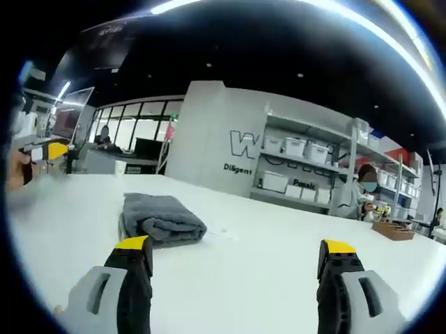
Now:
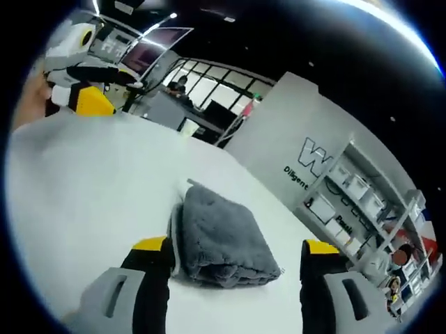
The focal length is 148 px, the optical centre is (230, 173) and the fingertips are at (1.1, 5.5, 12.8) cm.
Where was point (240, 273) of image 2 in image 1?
[161, 224]
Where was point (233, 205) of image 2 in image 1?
[156, 196]
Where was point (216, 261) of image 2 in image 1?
[139, 218]
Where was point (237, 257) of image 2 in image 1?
[154, 214]
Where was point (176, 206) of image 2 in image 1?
[120, 215]
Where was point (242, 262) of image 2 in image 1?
[159, 216]
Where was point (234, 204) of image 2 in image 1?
[157, 196]
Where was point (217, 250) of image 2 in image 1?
[139, 213]
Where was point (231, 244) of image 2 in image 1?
[150, 211]
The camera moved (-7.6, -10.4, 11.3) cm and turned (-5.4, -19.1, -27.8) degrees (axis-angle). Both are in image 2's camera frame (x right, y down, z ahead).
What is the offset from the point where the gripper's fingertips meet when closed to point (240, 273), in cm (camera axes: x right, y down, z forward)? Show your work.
Same point in image 1: (161, 224)
Lens distortion: too large to triangulate
Depth ≈ 15.2 cm
Right of the camera ≈ 1.2 cm
Down from the camera ≈ 12.3 cm
From the fingertips = (right, down, depth) - fingertips = (1.2, 12.3, 15.2) - (1.1, 5.5, 12.8) = (0.1, 6.8, 2.4) cm
Would the fingertips close on that exact spot? no
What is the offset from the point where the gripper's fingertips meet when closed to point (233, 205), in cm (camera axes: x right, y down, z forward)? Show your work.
Same point in image 1: (156, 196)
Lens distortion: small
Corrected for the turn = (156, 196) rotated by (5.4, 19.1, 27.8) degrees = (210, 158)
Shift in y = 158 - 205 = -47 px
Pixels from centre = 158 - 173 = -15 px
Depth = (focal length × move down - pixels from centre × move ahead) / shift = (148 × (-10.4) - (-15) × 11.3) / (-47) = (-1539.2 - (-169.5)) / (-47) = -1369.7 / (-47) = 29.1 cm
Right of the camera = (x - centre x) × depth / focal length = (233 - 230) × 29.1 / 148 = 0.6 cm
Down from the camera = (y - centre y) × depth / focal length = (205 - 173) × 29.1 / 148 = 6.3 cm
From the fingertips = (right, down, depth) - fingertips = (0.6, 6.3, 29.1) - (1.1, 5.5, 12.8) = (-0.5, 0.8, 16.3) cm
Would the fingertips close on that exact spot? no
